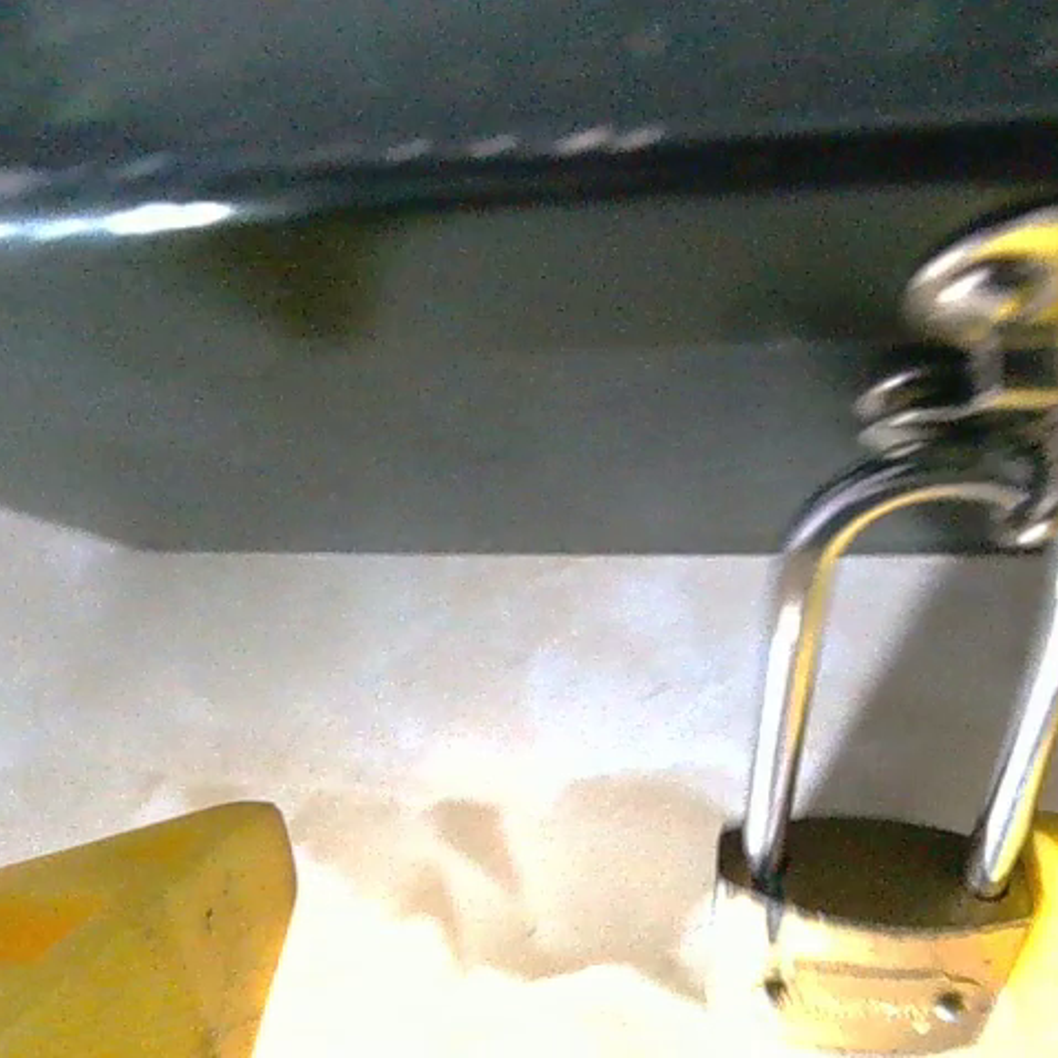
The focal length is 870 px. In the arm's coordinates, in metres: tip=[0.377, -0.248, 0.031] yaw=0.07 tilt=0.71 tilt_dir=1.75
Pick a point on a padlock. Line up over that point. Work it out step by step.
Padlock: pixel (893, 944)
Spot straight below the gripper: (649, 837)
Error right in the picture: about 0.026 m
Error up in the picture: about -0.007 m
Picture right, in the arm's axes = (cos(yaw), sin(yaw)) = (cos(0.07), sin(0.07)) = (0.998, 0.070)
Picture up, in the arm's axes = (-sin(yaw), cos(yaw)) = (-0.070, 0.998)
Move = error right * picture right + error up * picture up = 0.026 * (0.998, 0.070) + (-0.007) * (-0.070, 0.998) = (0.026, -0.005) m
Target = tip + move = (0.377, -0.248) + (0.026, -0.005) = (0.403, -0.253) m
Length of the move = sqrt(0.026^2 + (-0.005)^2) = 0.026 m
Lined up already (within 0.02 m)? 0.026 >= 0.02, so no
